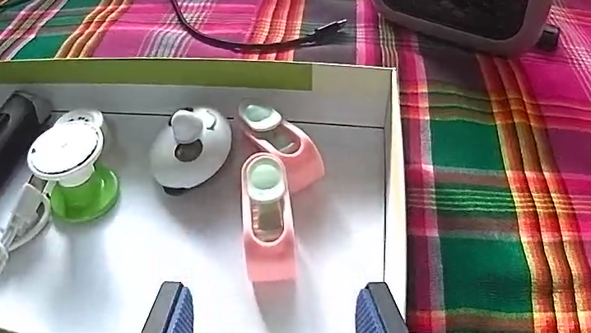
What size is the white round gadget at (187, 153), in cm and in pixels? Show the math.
Actual span ≈ 4.0 cm
Edge pixels: (163, 188), (217, 112)
Apparent span = √((217 − 163)² + (188 − 112)²) = 93 px
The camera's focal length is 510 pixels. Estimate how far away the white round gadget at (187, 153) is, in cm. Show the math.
Distance = focal length × actual span ÷ apparent span = 510 × 4.0 ÷ 93 = 21.9 cm
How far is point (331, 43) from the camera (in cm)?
29.7
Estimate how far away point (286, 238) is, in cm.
17.4
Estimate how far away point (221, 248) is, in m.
0.20
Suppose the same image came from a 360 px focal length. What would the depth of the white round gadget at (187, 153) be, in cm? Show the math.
Distance = focal length × actual span ÷ apparent span = 360 × 4.0 ÷ 93 = 15.5 cm
